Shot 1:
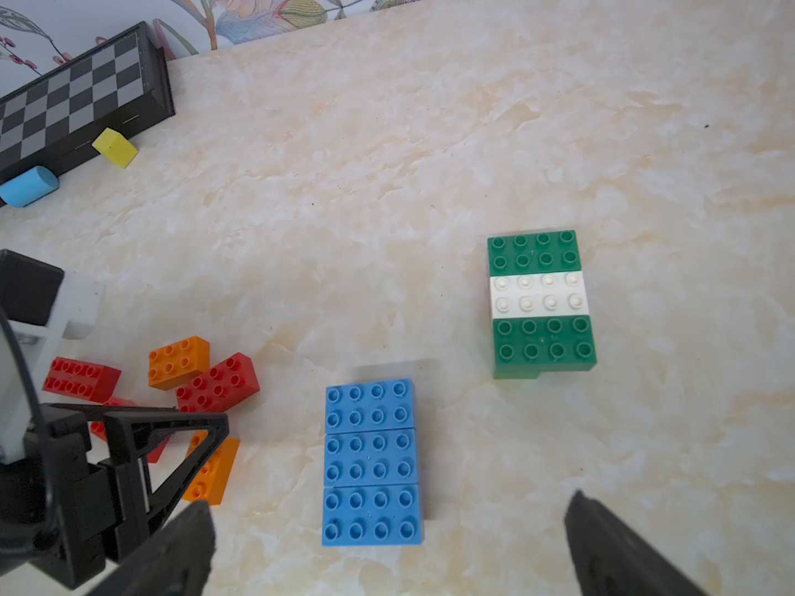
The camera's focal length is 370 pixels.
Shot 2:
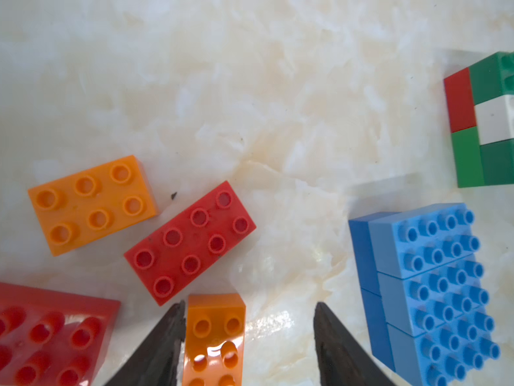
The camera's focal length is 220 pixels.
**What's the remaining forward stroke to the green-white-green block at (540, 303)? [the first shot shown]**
179 millimeters

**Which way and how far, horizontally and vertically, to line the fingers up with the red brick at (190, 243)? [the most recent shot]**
32 millimeters left and 12 millimeters up

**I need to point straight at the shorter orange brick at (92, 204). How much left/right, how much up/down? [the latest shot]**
76 millimeters left and 35 millimeters up

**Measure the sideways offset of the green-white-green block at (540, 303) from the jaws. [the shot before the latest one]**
102 millimeters right

